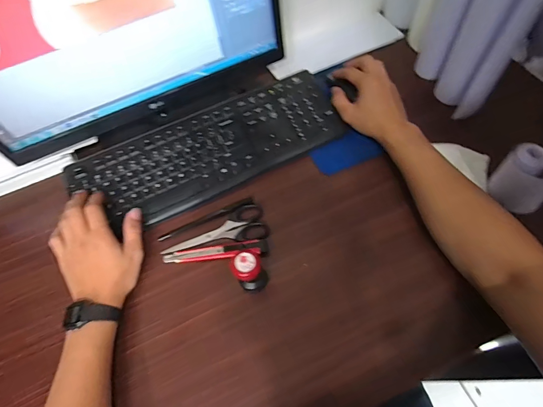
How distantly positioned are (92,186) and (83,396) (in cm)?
29.0

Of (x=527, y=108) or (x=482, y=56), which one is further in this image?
(x=527, y=108)

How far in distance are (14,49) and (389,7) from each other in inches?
24.78

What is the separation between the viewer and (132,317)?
1.434 ft

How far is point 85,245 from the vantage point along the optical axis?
0.435m

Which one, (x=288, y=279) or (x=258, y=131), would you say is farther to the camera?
(x=258, y=131)

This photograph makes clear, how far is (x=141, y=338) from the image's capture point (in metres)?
0.427

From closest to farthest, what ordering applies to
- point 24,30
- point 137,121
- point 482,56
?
point 24,30
point 482,56
point 137,121

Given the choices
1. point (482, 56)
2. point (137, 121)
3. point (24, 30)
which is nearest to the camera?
point (24, 30)

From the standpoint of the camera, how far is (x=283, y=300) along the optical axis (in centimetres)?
46.8

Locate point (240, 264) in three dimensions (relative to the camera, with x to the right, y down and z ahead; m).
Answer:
(-0.036, 0.070, 0.387)

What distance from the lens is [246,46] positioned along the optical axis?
50.2 centimetres

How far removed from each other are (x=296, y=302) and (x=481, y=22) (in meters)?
0.450

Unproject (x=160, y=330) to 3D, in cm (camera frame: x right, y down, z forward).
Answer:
(-14.5, 16.6, 43.6)

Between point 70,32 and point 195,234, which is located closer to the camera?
point 70,32

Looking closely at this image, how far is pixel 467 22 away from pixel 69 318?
657 millimetres

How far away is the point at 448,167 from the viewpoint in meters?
0.452

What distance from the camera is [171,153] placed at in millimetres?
535

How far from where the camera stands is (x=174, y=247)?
48.4 centimetres

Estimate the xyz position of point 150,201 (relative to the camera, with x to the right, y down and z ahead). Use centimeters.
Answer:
(-18.3, -0.2, 50.7)

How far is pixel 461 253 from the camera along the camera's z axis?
0.401 metres

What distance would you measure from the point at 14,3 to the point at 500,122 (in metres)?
0.798

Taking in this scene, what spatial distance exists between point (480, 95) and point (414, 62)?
172mm
